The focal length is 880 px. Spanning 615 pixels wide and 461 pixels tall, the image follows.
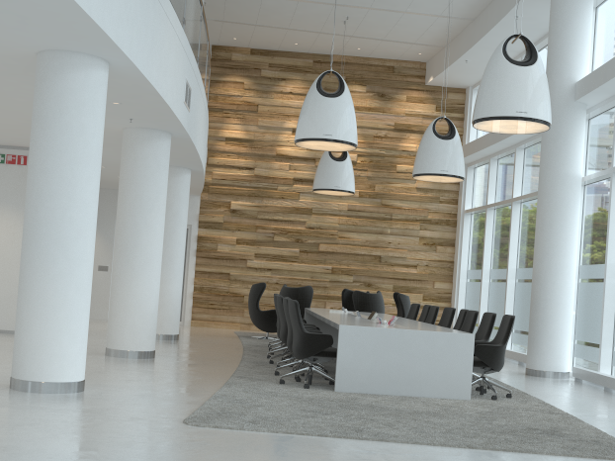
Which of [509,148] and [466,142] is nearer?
[509,148]

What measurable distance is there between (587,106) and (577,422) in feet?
23.0

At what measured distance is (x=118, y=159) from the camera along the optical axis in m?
15.4

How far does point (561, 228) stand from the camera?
1349 cm

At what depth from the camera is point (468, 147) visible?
19607 millimetres

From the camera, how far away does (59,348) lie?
311 inches

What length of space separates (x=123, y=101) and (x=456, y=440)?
18.6ft

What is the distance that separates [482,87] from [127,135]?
488cm

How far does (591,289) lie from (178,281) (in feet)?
23.2

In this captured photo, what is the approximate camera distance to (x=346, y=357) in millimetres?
9476

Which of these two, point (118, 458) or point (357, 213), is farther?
point (357, 213)

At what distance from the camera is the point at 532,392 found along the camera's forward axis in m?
11.0

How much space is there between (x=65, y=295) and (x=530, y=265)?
35.7 feet

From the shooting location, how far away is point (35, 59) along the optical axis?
849cm

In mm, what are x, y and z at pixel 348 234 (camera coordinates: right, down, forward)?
(979, 112, 20899)

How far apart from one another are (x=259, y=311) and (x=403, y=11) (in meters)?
6.59

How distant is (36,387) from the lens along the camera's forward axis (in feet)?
25.7

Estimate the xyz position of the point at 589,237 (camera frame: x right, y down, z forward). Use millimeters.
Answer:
(4515, 121, 13984)

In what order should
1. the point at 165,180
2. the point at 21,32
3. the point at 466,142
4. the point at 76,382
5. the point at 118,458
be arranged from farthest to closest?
the point at 466,142 > the point at 165,180 > the point at 76,382 > the point at 21,32 > the point at 118,458

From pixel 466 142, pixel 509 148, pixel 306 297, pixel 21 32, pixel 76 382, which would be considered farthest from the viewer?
pixel 466 142

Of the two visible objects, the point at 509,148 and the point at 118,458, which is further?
the point at 509,148

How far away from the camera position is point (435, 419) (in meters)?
7.80

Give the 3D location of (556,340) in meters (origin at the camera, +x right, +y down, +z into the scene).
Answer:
(3.82, 1.70, 13.38)
